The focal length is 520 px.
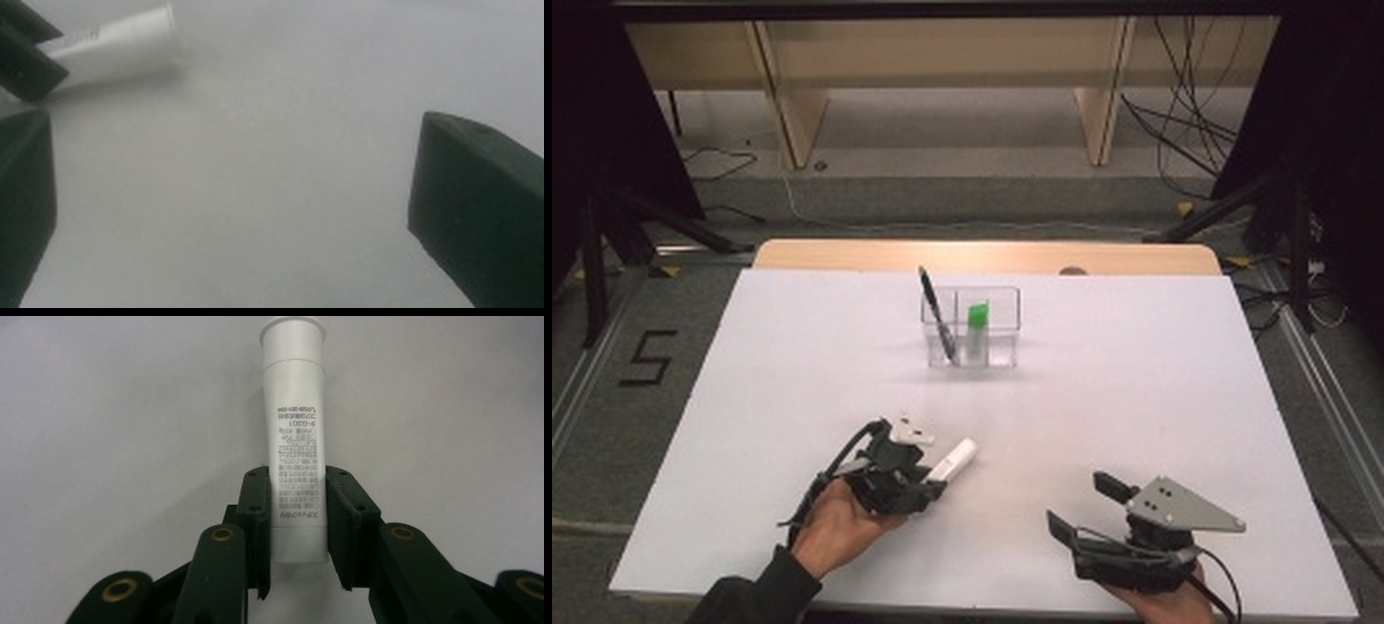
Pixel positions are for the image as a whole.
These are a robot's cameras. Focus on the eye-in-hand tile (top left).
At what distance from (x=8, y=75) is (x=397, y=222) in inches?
6.71

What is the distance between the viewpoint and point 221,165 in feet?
0.698

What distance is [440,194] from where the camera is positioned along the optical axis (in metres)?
0.099

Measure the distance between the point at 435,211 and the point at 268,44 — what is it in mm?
183

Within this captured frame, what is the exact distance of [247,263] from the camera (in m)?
0.183

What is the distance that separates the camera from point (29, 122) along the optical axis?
0.083m

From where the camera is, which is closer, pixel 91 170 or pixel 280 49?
pixel 91 170

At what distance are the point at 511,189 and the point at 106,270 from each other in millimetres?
140

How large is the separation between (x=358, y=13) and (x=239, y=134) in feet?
0.354

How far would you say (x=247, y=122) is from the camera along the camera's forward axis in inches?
9.05

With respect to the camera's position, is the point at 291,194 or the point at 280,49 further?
the point at 280,49

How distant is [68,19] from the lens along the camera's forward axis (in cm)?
29.3

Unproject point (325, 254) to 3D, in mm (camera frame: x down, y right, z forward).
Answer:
(34, 17, 185)

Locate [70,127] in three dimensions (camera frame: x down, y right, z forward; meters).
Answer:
(-0.012, -0.094, 0.231)

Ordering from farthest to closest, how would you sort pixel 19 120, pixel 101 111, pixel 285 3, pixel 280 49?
pixel 285 3 > pixel 280 49 > pixel 101 111 > pixel 19 120

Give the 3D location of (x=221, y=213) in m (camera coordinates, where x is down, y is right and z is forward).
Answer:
(0.022, -0.020, 0.197)

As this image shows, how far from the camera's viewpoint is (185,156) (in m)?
0.217

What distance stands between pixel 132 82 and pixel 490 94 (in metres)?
0.162

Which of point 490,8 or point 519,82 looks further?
point 490,8

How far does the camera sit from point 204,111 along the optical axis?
235 millimetres

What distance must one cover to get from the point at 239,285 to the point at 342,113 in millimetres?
91

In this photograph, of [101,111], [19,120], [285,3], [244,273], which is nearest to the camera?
[19,120]

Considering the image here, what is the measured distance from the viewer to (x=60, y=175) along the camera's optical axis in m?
0.211
